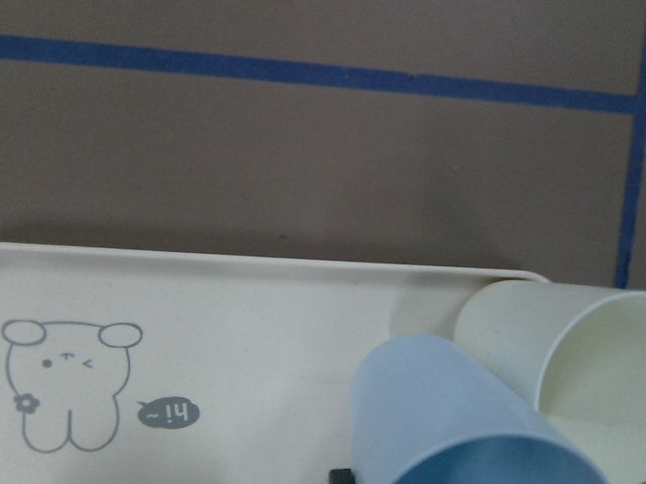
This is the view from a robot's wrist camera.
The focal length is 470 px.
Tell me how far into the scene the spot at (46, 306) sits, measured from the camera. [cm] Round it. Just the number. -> 21
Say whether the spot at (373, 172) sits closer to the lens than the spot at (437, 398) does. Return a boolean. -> false
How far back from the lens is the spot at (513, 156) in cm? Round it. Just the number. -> 25
